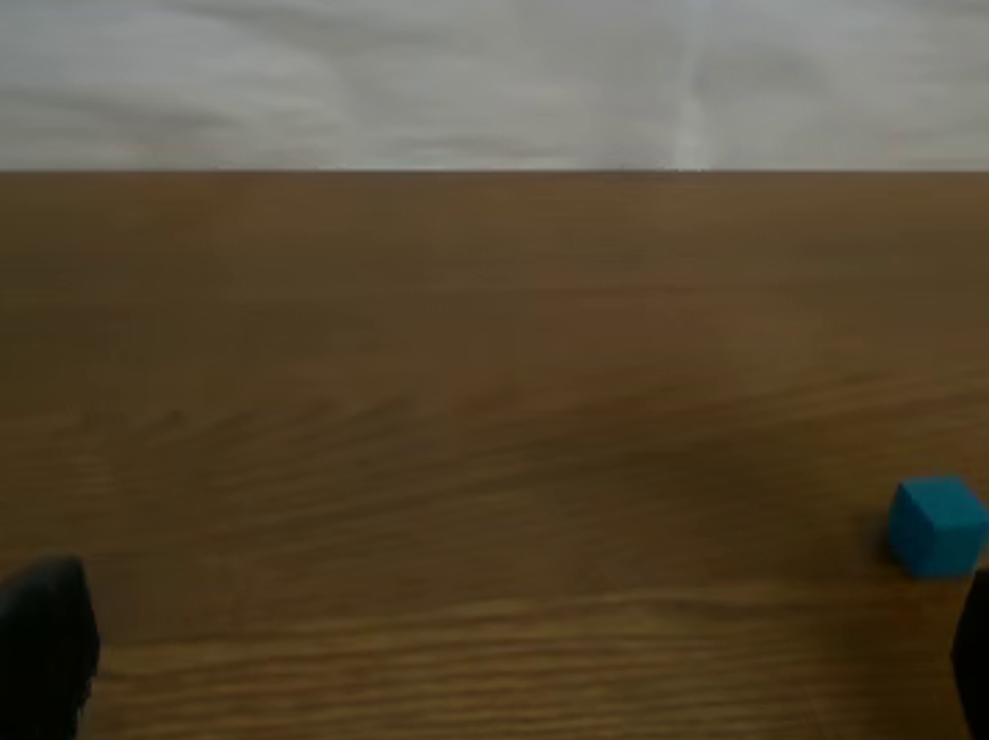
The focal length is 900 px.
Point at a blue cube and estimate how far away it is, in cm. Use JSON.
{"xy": [937, 533], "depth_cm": 33.3}
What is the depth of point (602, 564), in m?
0.34
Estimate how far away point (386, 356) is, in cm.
44.6
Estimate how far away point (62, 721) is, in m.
0.09
